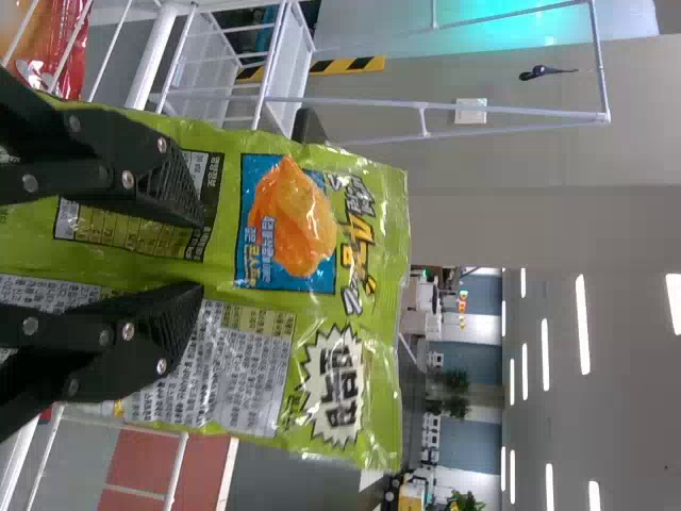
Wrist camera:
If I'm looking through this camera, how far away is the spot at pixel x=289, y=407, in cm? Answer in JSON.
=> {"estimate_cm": 16.6}
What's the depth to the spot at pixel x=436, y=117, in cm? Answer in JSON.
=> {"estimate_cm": 157.7}
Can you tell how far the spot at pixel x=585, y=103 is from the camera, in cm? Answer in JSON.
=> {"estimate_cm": 145.0}
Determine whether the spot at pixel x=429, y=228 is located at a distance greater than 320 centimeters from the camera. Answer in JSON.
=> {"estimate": false}
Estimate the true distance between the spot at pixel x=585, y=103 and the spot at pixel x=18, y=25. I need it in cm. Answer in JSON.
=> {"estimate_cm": 163.7}
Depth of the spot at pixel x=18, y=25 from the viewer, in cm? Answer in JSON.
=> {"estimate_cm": 23.3}
